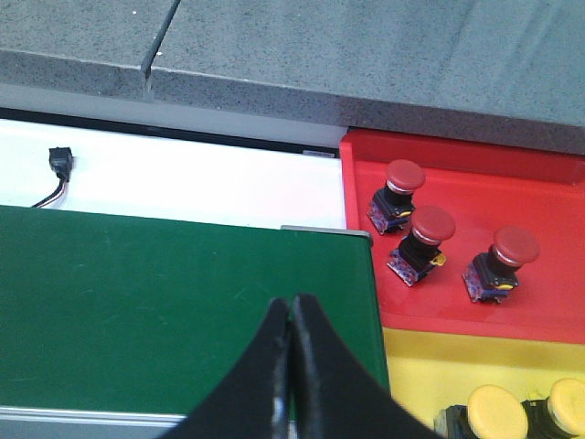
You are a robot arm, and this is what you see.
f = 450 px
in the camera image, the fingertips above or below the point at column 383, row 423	Above
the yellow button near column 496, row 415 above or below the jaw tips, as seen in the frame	Below
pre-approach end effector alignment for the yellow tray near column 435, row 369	Right: 0.12 metres and down: 0.19 metres
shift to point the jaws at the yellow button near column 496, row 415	Right: 0.12 metres and down: 0.15 metres
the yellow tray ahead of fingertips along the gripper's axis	0.21 metres
